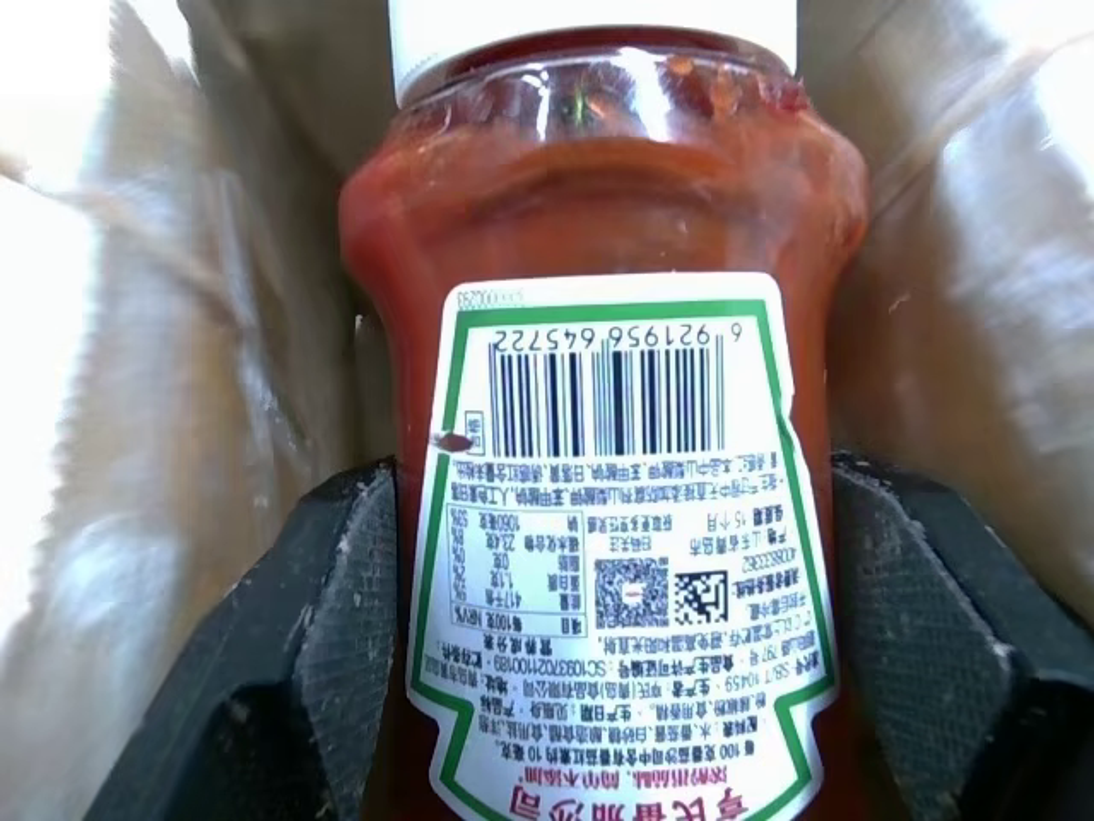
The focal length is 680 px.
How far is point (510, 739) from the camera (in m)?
0.07
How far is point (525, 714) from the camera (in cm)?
7.4
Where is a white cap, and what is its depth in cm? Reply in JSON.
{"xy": [435, 33], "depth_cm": 7.7}
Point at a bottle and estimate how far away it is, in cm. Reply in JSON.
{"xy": [605, 214], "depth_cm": 7.0}
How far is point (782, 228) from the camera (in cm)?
7.3
